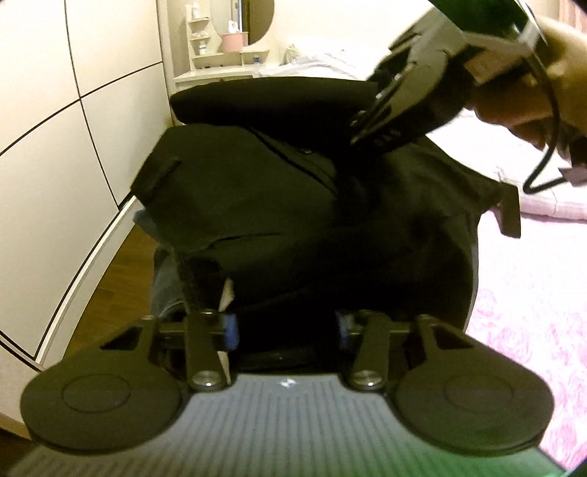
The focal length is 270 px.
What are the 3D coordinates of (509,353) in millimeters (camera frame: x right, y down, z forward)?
(387, 198, 354)

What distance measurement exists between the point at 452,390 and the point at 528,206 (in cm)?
86.5

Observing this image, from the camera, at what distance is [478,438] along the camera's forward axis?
3.5 cm

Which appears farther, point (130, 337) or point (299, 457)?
point (130, 337)

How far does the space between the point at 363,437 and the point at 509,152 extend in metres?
0.92

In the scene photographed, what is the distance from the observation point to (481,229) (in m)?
0.58

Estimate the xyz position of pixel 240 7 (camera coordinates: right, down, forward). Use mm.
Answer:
(-334, -1463, 1233)

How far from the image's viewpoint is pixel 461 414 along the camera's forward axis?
42 millimetres

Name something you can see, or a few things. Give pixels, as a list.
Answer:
- black garment [294, 206]

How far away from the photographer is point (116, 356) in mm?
62

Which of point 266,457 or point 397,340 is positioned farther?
point 397,340

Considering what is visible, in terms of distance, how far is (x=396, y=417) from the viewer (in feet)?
0.15

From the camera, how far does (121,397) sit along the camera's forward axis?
0.05 metres

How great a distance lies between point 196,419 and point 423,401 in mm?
49

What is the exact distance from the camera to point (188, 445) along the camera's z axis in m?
0.04

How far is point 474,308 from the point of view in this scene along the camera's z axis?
428 millimetres

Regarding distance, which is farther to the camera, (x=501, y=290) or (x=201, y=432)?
(x=501, y=290)
